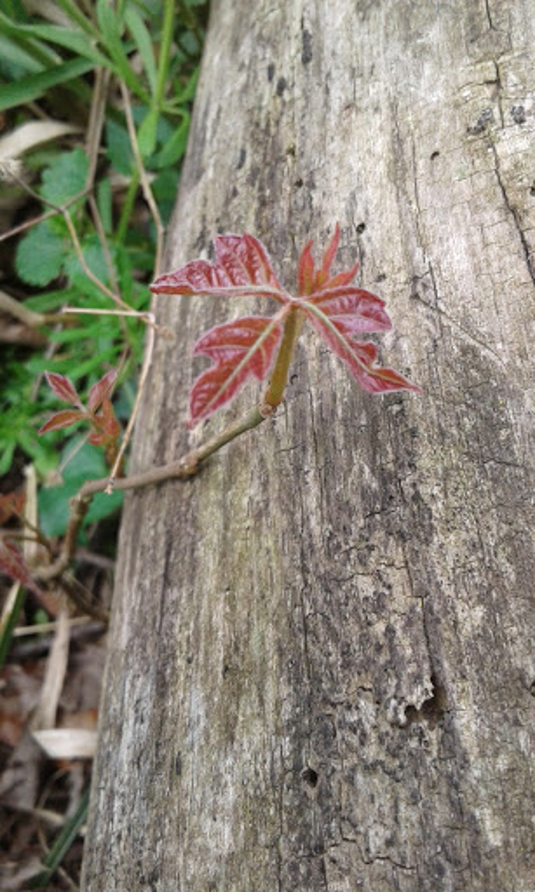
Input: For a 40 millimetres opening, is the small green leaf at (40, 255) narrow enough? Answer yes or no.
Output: yes
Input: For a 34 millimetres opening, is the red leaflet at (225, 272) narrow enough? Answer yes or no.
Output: yes
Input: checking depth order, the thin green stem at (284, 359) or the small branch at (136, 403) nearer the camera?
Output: the thin green stem
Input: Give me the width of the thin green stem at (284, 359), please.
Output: about 3 millimetres
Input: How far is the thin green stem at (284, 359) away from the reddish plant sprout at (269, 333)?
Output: about 20 millimetres
